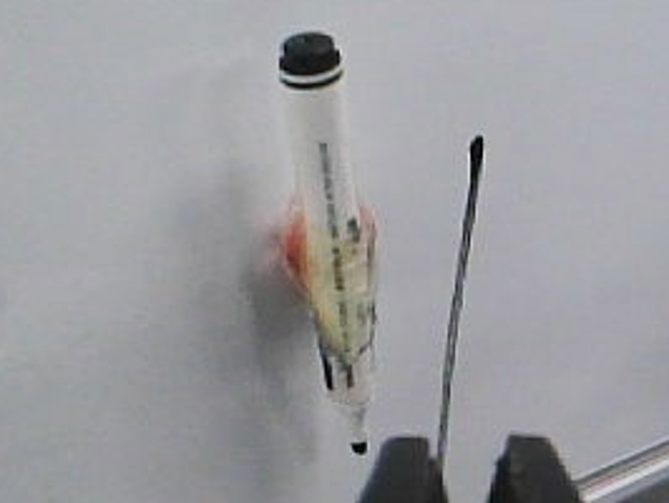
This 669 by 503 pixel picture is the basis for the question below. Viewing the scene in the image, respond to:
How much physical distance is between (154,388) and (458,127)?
0.114 meters

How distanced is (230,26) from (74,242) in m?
0.063

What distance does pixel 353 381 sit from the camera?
1.163 feet

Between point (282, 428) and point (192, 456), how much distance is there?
30 mm

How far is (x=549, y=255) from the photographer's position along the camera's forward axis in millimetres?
415

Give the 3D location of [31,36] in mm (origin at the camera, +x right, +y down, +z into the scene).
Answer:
(-65, -47, 275)

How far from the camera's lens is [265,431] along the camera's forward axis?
36.4 centimetres

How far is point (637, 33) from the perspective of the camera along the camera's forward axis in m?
0.398

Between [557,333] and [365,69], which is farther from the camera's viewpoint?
[557,333]

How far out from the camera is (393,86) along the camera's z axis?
34.2 cm

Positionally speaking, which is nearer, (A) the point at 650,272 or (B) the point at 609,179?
(B) the point at 609,179

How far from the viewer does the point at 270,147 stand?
1.065 feet

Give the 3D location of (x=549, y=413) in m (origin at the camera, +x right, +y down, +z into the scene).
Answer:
(0.079, 0.059, 0.453)

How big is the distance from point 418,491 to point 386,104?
250 mm

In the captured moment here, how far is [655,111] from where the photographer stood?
42.0cm

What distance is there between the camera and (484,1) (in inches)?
13.79

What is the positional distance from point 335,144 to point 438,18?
0.061m

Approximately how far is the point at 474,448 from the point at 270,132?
0.526 feet

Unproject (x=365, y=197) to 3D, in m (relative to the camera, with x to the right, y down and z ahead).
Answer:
(0.009, -0.015, 0.351)

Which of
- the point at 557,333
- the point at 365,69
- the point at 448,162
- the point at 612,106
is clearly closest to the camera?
the point at 365,69

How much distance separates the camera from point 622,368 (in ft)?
1.547

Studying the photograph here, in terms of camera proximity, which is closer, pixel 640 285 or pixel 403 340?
pixel 403 340

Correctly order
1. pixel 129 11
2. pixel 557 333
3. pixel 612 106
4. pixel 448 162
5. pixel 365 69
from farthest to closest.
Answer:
pixel 557 333 → pixel 612 106 → pixel 448 162 → pixel 365 69 → pixel 129 11
